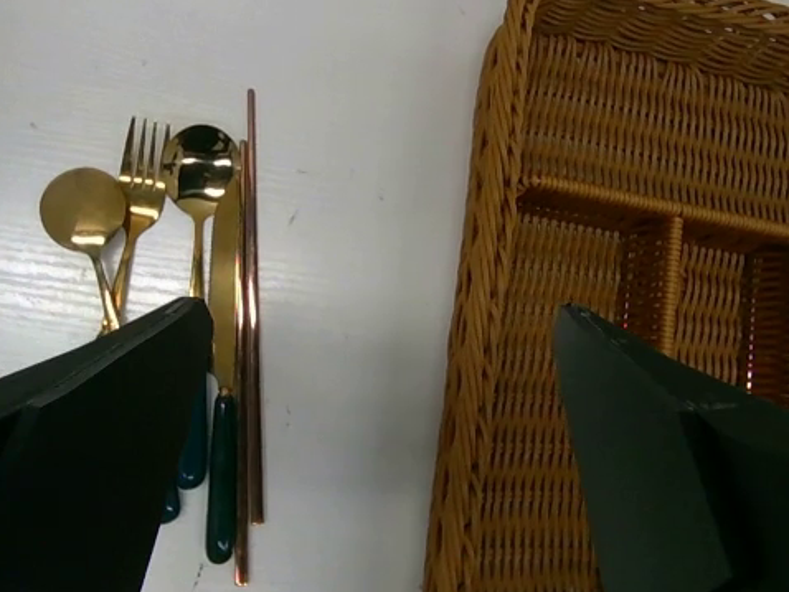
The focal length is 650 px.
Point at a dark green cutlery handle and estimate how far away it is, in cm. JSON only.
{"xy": [222, 526], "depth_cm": 32.0}
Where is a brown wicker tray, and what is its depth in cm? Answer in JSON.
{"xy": [702, 159], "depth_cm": 40.6}
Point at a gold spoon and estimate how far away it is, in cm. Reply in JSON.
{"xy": [81, 203], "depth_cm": 32.4}
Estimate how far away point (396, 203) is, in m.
0.37
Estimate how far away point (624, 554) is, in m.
0.10
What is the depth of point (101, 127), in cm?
33.7
